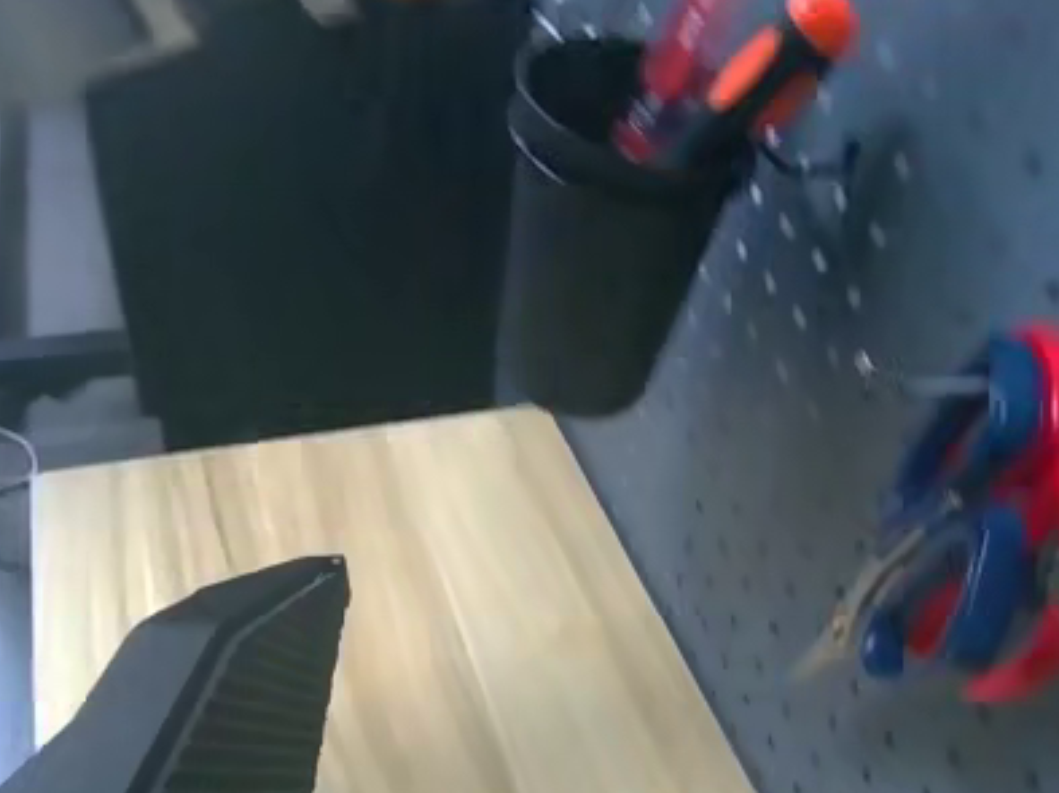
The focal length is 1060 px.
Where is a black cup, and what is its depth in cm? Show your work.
Position in the image: (611, 313)
Edge pixels: (619, 408), (632, 40)
Size in pixels = √((632 - 619)² + (408 - 40)²) = 368 px
True size ≈ 12.7 cm
Distance = focal length · true size / size in pixels = 1060 · 12.7 / 368 = 36.6 cm
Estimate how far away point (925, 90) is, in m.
0.304
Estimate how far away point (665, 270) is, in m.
0.342
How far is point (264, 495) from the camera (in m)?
0.565
